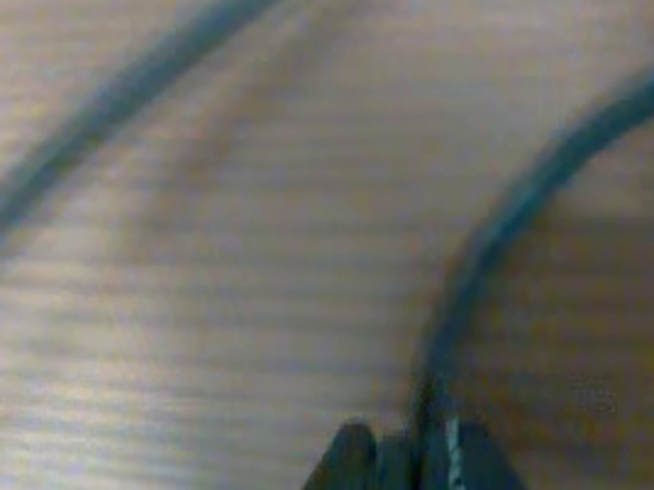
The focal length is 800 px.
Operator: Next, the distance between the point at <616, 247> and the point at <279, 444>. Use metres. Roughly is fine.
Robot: About 0.05 metres
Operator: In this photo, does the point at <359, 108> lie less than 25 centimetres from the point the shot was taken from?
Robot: Yes
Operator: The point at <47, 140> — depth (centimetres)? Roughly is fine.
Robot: About 13 centimetres
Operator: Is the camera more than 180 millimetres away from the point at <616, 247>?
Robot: No
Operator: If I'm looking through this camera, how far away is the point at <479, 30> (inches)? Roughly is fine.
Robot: About 4 inches
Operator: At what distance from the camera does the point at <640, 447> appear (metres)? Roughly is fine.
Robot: About 0.10 metres
